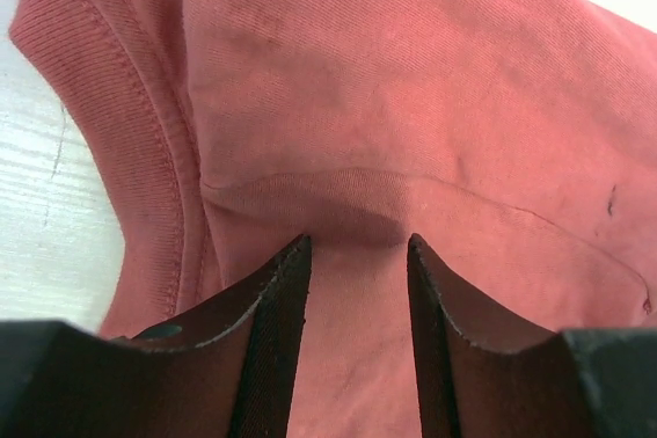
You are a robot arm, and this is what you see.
### Do I correct left or right to get aligned with the ribbed hem? Answer in a sentence.
To bring the tool in line with the ribbed hem, nudge it left.

### How far is the red cloth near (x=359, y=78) in front of your fingers, counting only the direction they point? Report lengths in centimetres. Answer in a sentence.
For the fingertips to be even with the red cloth, the arm must advance 2.7 cm.

### Along the line the hand is pointing, how far ahead of the fingertips does the ribbed hem lie? Report lengths in centimetres. Answer in a sentence.
The gripper's remaining advance to be level with the ribbed hem is 1.5 cm.

### Does the extended centerline of the gripper come within 2.2 cm of the red cloth? Answer yes or no.
No.

